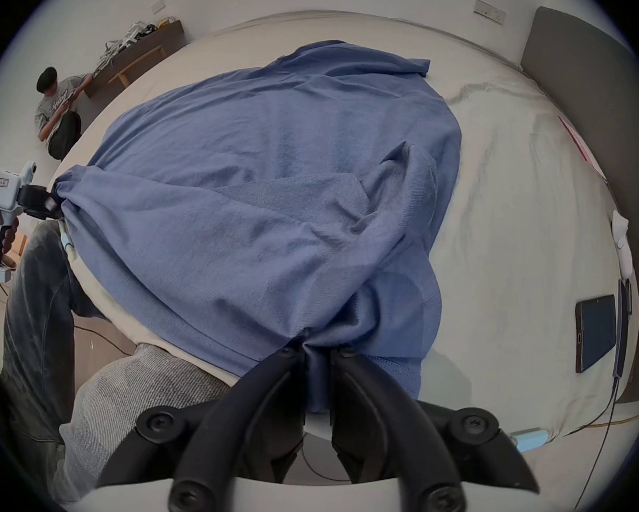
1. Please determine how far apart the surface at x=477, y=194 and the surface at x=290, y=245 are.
Around 16.4 centimeters, point to point.
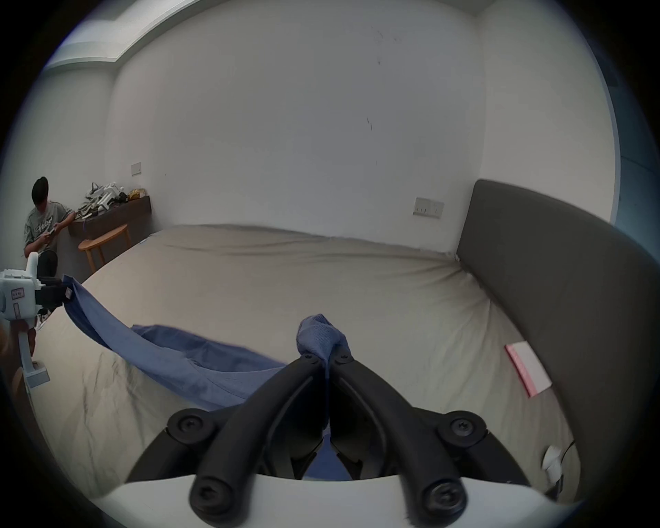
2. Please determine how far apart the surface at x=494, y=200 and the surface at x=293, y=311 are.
Around 99.6 centimeters, point to point.
